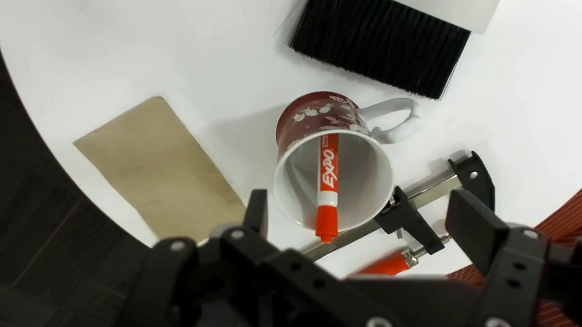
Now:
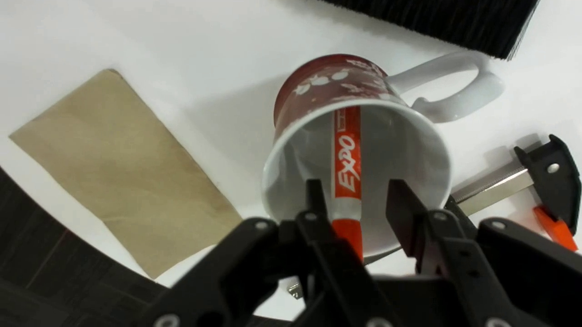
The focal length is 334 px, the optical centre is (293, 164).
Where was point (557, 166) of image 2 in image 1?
[476, 173]
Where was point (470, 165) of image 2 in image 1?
[418, 172]
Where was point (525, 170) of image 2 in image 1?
[456, 176]
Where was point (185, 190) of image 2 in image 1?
[205, 186]
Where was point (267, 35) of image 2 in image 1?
[274, 77]
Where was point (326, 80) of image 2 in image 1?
[315, 112]
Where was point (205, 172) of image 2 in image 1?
[221, 173]
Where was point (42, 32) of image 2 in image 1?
[111, 69]
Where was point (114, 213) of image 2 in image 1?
[147, 204]
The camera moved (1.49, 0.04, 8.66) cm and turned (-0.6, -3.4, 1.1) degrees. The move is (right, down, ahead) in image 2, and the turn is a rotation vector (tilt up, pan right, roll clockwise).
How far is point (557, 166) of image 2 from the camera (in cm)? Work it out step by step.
Match in image 1: (476, 173)
Lens distortion: small
Corrected for the turn = (476, 173) rotated by (0.6, 3.4, -1.1) degrees = (503, 166)
Parallax in x = 503 − 557 = -54 px
Pixels from centre = 503 − 293 = 210 px
Depth = (focal length × move right − pixels from centre × move ahead) ÷ parallax = (334 × 1.49 − 210 × 8.66) ÷ (-54) = (497.66 − 1818.6) ÷ (-54) = -1320.94 ÷ (-54) = 24.5 cm
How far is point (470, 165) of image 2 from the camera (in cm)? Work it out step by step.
Match in image 1: (418, 172)
Lens distortion: small
Corrected for the turn = (418, 172) rotated by (0.6, 3.4, -1.1) degrees = (441, 166)
Parallax in x = 441 − 470 = -29 px
Pixels from centre = 441 − 293 = 148 px
Depth = (focal length × move right − pixels from centre × move ahead) ÷ parallax = (334 × 1.49 − 148 × 8.66) ÷ (-29) = (497.66 − 1281.68) ÷ (-29) = -784.02 ÷ (-29) = 27.0 cm
